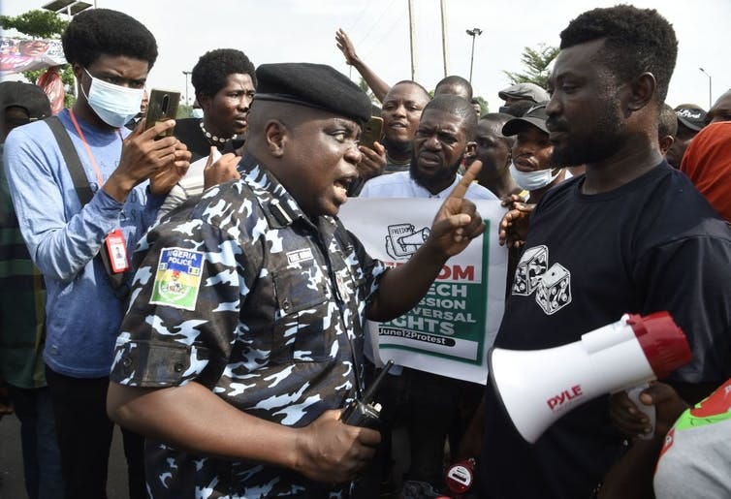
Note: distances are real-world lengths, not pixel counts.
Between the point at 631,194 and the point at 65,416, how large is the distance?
236 cm

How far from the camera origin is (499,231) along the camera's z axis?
9.32 feet

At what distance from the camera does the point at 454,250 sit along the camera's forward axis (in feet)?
6.73

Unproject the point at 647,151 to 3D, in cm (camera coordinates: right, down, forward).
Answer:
(87, -30, 179)

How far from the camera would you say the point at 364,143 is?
352cm

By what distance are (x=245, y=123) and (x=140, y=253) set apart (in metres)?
2.11

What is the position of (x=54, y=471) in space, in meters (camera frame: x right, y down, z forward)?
(-1.49, 1.07, 2.79)

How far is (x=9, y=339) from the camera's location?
293cm

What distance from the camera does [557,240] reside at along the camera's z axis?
6.09ft

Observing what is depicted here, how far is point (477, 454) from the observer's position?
7.70 feet

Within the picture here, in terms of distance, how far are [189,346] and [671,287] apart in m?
1.21

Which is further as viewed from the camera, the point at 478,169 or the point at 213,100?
the point at 213,100

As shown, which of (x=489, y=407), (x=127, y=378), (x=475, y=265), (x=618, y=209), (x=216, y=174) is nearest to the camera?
(x=127, y=378)

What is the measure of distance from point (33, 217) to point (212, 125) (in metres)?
1.43

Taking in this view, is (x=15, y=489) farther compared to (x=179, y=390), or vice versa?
(x=15, y=489)

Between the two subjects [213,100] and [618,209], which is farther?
[213,100]

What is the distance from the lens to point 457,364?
3.03 m

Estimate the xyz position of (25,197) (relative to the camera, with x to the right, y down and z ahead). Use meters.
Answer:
(-1.34, -0.21, 2.29)

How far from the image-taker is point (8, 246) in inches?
112

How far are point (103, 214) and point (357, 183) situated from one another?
207cm

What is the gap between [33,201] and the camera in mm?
2297

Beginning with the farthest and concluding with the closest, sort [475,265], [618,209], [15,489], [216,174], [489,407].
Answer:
[15,489]
[475,265]
[216,174]
[489,407]
[618,209]

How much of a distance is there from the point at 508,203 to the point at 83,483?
7.67 ft
